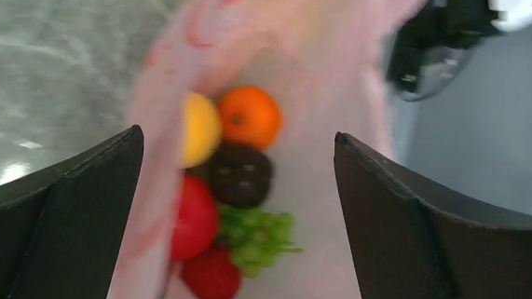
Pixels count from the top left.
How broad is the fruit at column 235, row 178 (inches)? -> 2.7 inches
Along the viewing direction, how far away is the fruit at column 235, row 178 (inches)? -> 13.1 inches
